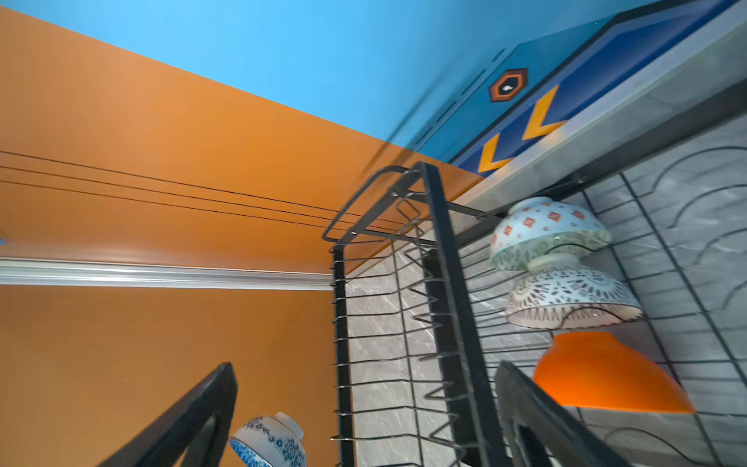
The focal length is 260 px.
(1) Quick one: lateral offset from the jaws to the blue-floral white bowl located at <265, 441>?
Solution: left by 12 centimetres
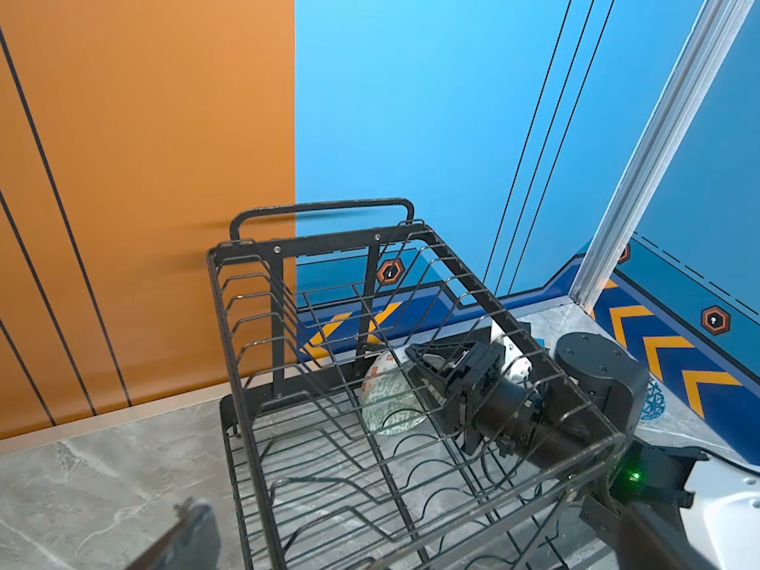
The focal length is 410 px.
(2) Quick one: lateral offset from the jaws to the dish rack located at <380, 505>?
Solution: left by 4 centimetres
